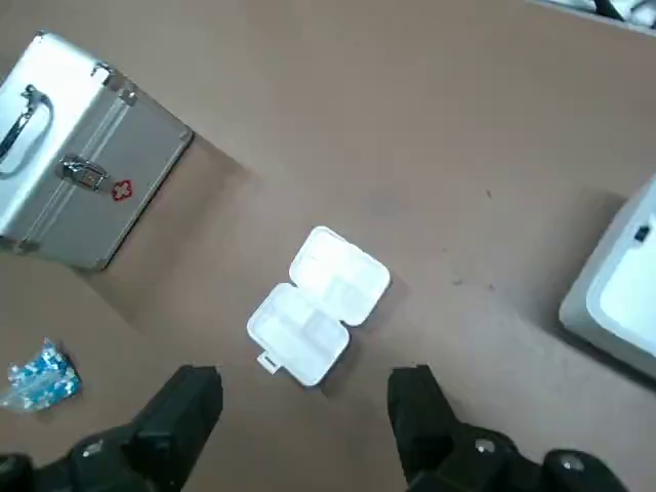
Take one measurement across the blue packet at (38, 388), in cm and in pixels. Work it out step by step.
True size: about 7.2 cm
Edges: (21, 365), (52, 405)
Size in the image = sqrt((52 - 21)^2 + (405 - 365)^2) = 51 px
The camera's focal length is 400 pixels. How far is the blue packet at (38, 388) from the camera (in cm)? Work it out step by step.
Depth = focal length * true size / size in the image = 400 * 7.2 / 51 = 56.5 cm
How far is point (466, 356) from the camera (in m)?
0.40
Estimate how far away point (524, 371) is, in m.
0.38
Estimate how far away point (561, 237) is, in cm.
39.8
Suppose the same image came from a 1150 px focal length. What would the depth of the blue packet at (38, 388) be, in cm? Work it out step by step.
Depth = focal length * true size / size in the image = 1150 * 7.2 / 51 = 162.4 cm
